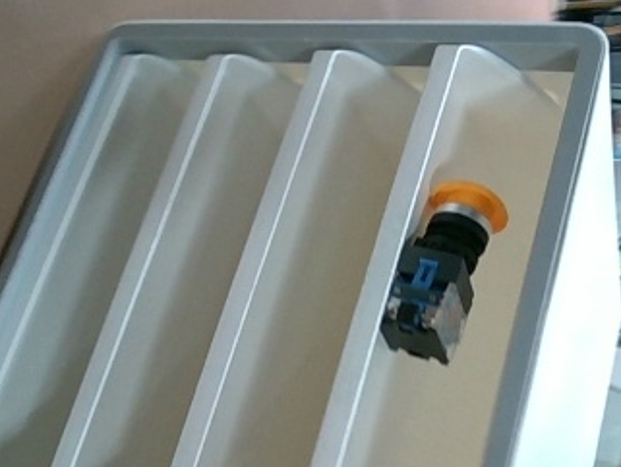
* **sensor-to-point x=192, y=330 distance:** 37.9 centimeters
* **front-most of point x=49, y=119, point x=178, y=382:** Point x=178, y=382
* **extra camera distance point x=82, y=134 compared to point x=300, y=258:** 7.4 centimeters
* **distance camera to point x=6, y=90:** 40.8 centimeters
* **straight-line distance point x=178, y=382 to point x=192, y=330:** 2.7 centimeters
